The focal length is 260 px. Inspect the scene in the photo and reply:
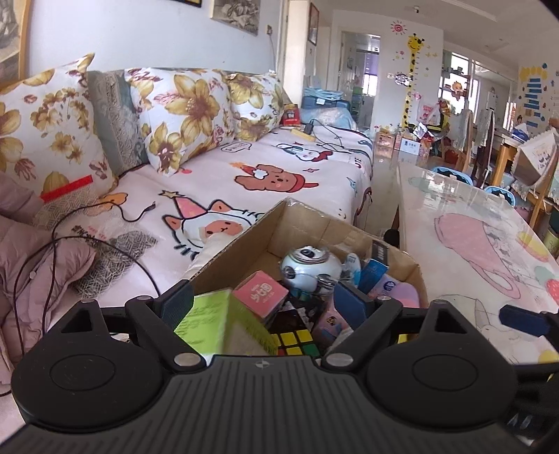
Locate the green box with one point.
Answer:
(213,324)

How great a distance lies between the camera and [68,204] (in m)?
0.426

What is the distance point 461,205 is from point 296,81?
2.415 metres

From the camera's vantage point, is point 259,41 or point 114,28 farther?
point 259,41

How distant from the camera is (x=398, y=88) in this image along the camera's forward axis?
10.154 ft

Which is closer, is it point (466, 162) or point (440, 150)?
point (466, 162)

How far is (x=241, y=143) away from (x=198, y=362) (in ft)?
3.422

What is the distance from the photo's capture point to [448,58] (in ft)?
9.546

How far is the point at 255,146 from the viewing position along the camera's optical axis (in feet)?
3.385

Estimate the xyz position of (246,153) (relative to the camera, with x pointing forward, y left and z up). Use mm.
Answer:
(941, 69, 253)

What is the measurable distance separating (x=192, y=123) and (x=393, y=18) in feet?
12.825

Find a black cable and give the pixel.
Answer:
[84, 237]

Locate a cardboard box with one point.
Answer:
(314,223)

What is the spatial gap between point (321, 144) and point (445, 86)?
3.933 meters

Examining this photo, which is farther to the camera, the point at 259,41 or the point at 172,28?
the point at 259,41

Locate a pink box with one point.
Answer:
(260,291)

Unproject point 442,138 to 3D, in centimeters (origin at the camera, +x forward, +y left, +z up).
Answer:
(303.2, -262.9, 123.1)

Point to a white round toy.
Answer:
[311, 265]

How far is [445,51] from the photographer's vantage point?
9.088 feet

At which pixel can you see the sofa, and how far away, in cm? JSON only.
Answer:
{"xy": [227, 181], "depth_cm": 69.5}

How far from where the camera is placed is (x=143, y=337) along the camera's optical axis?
0.072 m

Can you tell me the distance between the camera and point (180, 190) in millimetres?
608

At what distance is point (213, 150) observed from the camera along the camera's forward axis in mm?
906
